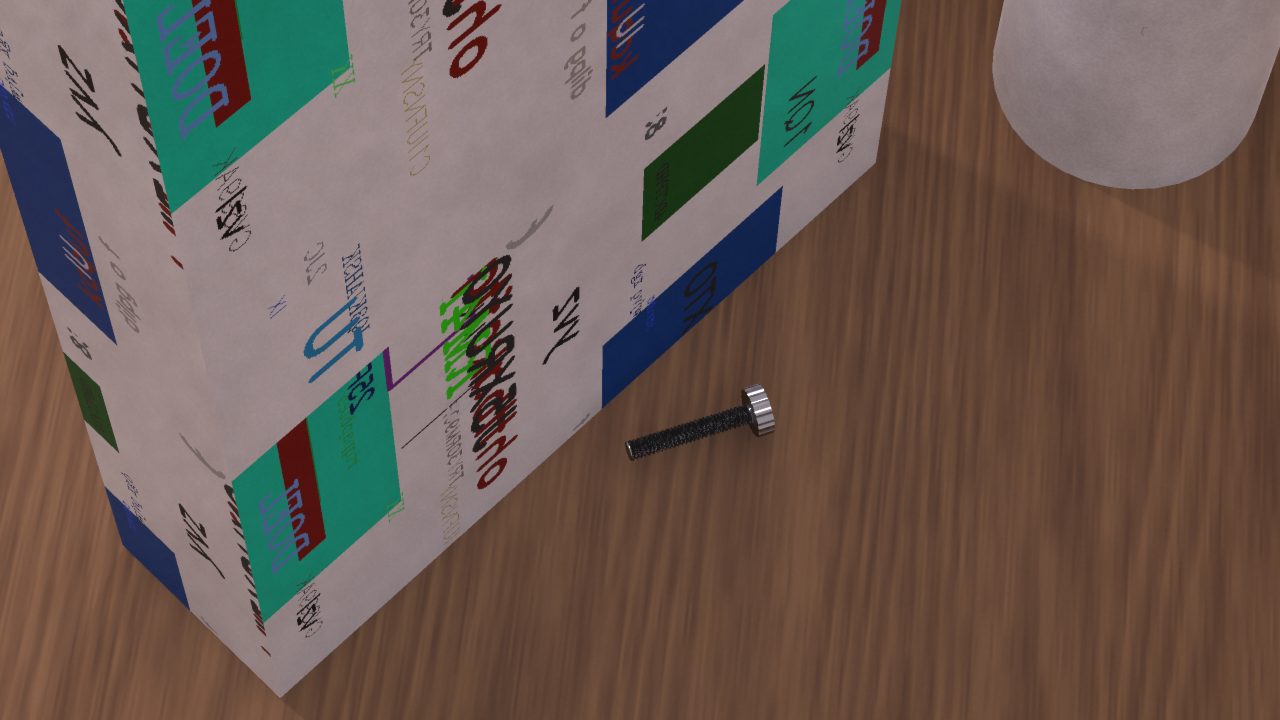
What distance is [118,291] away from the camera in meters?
0.58

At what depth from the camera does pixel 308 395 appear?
0.62m

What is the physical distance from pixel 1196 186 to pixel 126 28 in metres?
0.37

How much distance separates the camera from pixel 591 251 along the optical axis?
2.226 ft

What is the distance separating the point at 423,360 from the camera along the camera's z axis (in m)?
0.65

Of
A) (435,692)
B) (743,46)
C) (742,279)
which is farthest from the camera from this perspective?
(742,279)

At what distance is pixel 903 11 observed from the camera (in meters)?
0.81

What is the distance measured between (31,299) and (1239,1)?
0.955 feet

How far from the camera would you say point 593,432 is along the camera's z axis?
749 millimetres

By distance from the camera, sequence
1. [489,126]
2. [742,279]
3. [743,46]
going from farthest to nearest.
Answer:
[742,279] > [743,46] > [489,126]

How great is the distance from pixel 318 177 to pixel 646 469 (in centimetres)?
20.5

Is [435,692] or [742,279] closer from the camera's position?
[435,692]

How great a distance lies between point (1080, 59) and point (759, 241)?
0.283 ft

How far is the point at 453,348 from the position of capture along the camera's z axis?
0.66 meters

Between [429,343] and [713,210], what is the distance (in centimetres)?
9.9

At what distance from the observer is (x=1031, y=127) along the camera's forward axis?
0.78 metres

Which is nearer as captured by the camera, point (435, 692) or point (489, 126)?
point (489, 126)

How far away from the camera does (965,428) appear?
2.463 feet

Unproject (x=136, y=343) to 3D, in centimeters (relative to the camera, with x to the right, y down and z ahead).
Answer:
(-9.4, -0.3, 59.9)

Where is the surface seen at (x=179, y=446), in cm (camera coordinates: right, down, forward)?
(-9.1, 1.7, 62.8)

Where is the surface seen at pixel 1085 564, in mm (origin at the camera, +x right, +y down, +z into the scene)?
(103, 47, 735)

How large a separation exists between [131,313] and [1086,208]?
281mm

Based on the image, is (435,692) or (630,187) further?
(435,692)
